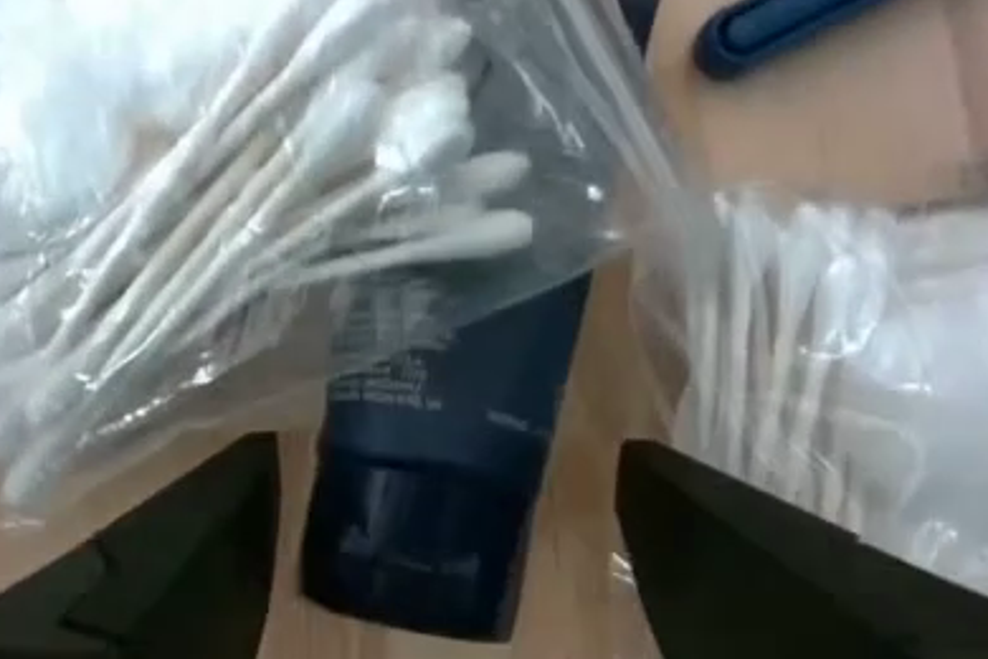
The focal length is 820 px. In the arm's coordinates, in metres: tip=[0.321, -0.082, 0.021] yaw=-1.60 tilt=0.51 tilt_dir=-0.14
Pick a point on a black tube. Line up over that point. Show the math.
Black tube: at (434, 462)
Spot straight below the gripper: (452, 469)
Error right in the image ≈ -0.005 m
Error up in the image ≈ 0.001 m
Image right, in the arm's axes = (cos(yaw), sin(yaw)) = (cos(-1.60), sin(-1.60)) = (-0.029, -1.000)
Image up, in the arm's axes = (-sin(yaw), cos(yaw)) = (1.000, -0.029)
Move = error right × image right + error up × image up = -0.005 × (-0.029, -1.000) + 0.001 × (1.000, -0.029) = (0.001, 0.005) m
Goal = tip + move = (0.321, -0.082) + (0.001, 0.005) = (0.322, -0.077) m
Distance to move = √(0.001² + 0.005²) = 0.005 m
Lined up before moving (within 0.02 m)? 0.005 < 0.02, so yes
